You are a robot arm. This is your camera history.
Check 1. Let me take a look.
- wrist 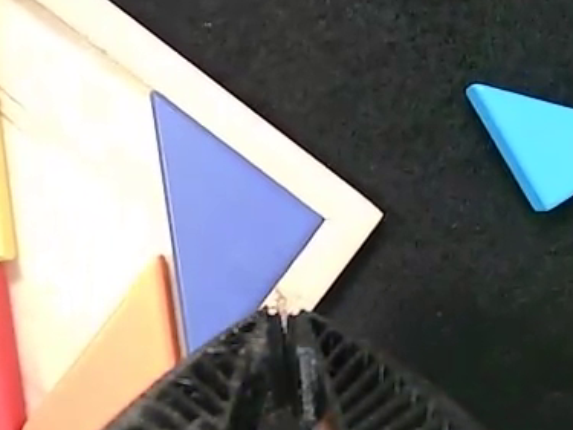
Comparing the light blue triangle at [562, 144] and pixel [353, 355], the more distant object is the light blue triangle at [562, 144].
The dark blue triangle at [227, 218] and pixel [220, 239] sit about 0.5 cm from each other.
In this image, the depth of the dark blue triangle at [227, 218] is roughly 15.6 cm.
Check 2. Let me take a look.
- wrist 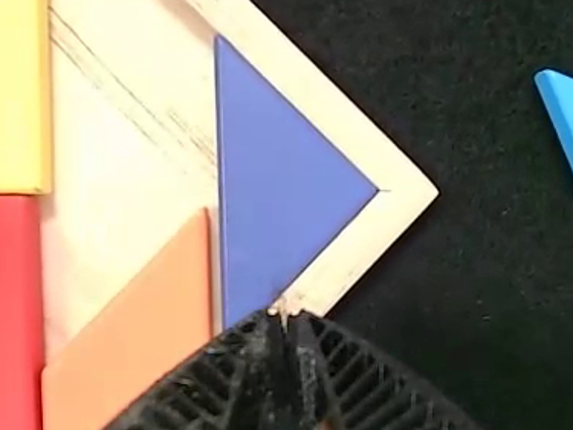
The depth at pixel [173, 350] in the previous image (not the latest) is 15.4 cm.
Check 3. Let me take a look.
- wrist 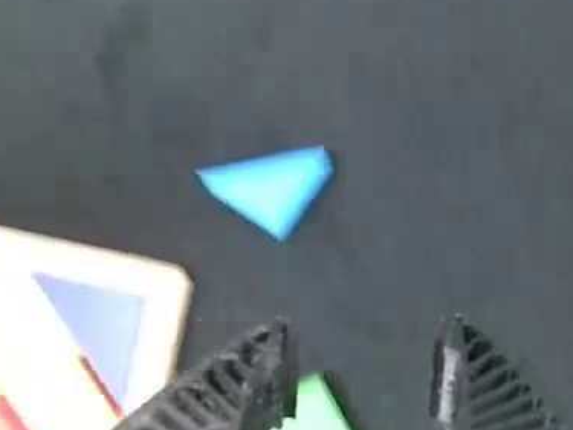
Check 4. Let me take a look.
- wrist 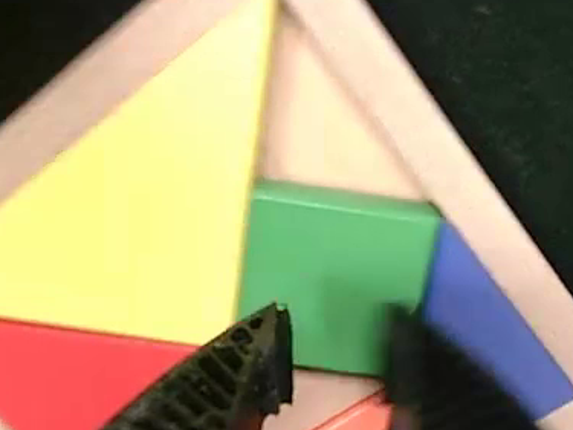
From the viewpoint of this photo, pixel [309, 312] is 13.2 cm away.
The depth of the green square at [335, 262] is 12.8 cm.
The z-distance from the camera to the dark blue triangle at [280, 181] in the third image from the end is 14.9 cm.
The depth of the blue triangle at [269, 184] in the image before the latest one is 25.5 cm.
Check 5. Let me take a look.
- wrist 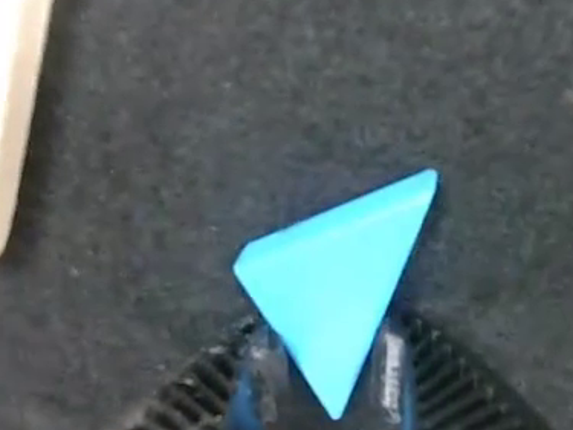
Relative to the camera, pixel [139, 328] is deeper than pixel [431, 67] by 3.1 cm.
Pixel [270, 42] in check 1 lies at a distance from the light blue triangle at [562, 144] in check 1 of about 7.1 cm.
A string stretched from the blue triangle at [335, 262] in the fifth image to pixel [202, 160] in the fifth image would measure 2.5 cm.
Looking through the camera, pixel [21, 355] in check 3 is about 27.4 cm away.
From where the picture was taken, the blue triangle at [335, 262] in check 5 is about 10.8 cm away.
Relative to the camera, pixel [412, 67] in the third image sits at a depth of 25.5 cm.
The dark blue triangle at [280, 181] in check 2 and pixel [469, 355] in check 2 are 5.9 cm apart.
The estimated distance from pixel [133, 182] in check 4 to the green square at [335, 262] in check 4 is 3.9 cm.
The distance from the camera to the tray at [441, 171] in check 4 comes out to 12.1 cm.
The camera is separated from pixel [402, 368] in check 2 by 10.9 cm.
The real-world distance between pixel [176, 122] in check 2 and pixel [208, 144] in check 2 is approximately 0.8 cm.
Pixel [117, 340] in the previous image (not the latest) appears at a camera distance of 13.8 cm.
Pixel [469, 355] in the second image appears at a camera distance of 15.4 cm.
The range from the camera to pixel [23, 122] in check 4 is 12.5 cm.
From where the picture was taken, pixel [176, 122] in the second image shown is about 15.3 cm away.
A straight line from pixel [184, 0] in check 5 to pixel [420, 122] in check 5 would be 3.6 cm long.
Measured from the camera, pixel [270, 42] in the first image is 16.2 cm away.
